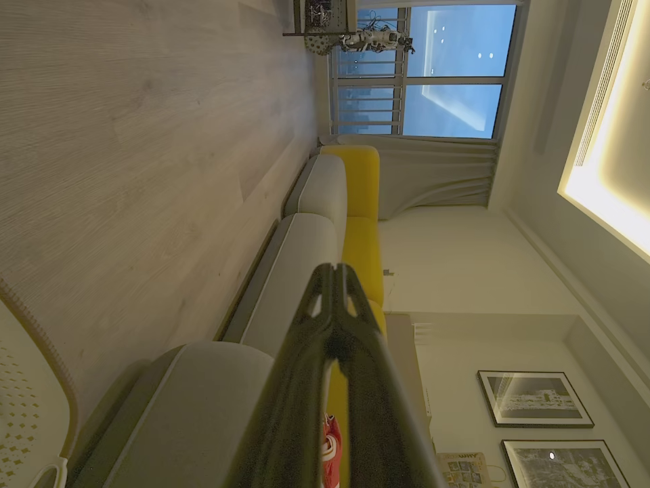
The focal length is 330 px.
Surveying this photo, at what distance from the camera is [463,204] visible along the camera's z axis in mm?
4073

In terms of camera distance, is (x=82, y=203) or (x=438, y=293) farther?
(x=438, y=293)

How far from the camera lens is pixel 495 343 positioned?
8.521ft

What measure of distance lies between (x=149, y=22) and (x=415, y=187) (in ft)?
11.172

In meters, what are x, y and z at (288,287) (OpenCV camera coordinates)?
(-0.150, 0.172, 1.346)

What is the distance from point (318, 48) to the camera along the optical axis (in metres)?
2.940

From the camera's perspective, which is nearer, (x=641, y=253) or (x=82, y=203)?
(x=82, y=203)

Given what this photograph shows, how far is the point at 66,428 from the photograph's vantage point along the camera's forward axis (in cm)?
41.3

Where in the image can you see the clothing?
[331, 450]

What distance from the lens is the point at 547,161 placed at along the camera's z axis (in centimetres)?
331.5

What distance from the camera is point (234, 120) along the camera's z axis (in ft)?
4.324

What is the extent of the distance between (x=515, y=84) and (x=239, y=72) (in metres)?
3.251

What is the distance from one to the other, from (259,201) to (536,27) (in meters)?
3.448

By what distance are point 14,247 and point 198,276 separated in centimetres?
58.5

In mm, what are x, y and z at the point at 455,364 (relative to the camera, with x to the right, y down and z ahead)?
(969, 903, 2433)

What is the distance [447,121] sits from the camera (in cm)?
383.1

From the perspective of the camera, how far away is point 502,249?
3.262 m

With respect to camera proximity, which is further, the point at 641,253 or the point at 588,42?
the point at 588,42
